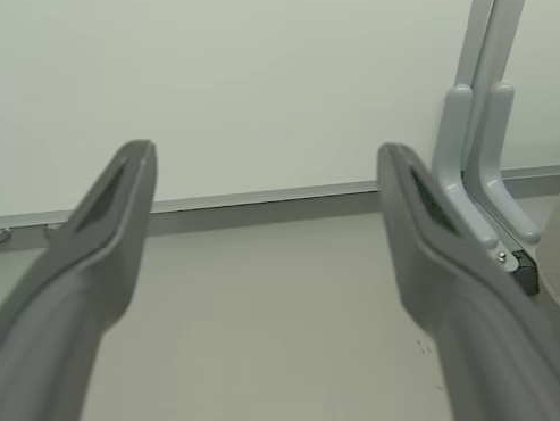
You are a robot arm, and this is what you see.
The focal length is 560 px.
[INFO] the spot at (x=81, y=3) depth: 60.5 cm
[INFO] the spot at (x=243, y=22) depth: 66.7 cm
[INFO] the spot at (x=412, y=181) depth: 9.9 cm
[INFO] the spot at (x=310, y=413) depth: 65.4 cm
[INFO] the spot at (x=304, y=72) depth: 73.2 cm
